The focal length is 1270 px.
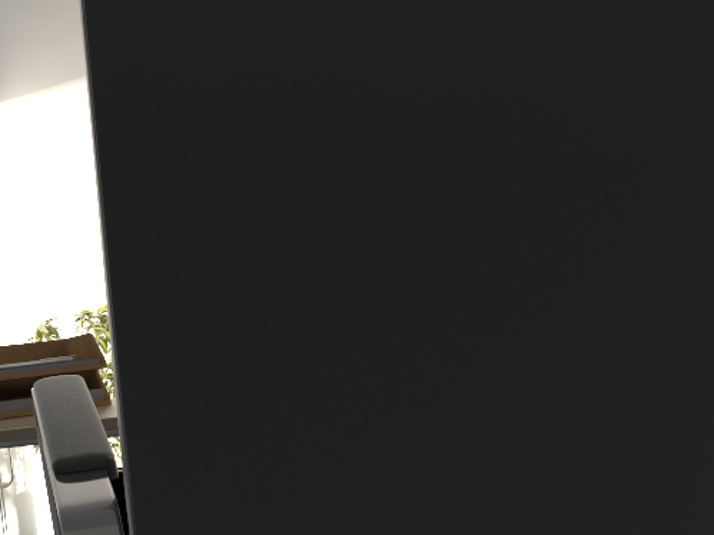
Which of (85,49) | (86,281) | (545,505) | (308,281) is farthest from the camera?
(86,281)

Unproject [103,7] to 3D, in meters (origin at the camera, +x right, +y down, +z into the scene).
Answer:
(-0.16, -0.16, 0.83)

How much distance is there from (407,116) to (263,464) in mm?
267

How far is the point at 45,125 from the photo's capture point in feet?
21.3

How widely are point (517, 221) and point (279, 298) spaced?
7.3 inches

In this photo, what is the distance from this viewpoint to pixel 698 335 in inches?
39.5

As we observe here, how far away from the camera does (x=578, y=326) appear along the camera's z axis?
3.19 ft

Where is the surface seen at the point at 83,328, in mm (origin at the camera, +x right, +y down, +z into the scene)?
(-1339, 303, 6445)

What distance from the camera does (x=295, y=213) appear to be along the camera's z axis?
0.89 metres

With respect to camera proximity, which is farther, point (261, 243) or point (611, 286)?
point (611, 286)

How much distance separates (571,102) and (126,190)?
1.07 feet

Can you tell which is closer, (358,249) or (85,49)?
(85,49)

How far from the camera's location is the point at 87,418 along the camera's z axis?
108cm

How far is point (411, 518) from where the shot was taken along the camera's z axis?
944 mm

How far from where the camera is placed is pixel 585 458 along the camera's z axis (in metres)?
0.98

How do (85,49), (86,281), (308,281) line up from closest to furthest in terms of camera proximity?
1. (85,49)
2. (308,281)
3. (86,281)

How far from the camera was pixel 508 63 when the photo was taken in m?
0.91

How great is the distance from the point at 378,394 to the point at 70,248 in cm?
571

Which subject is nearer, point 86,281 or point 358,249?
point 358,249

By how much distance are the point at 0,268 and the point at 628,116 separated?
5.57 m

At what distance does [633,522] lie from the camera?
99cm

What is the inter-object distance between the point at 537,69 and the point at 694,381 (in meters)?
0.29

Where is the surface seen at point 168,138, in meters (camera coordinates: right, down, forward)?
(-0.12, -0.08, 0.86)
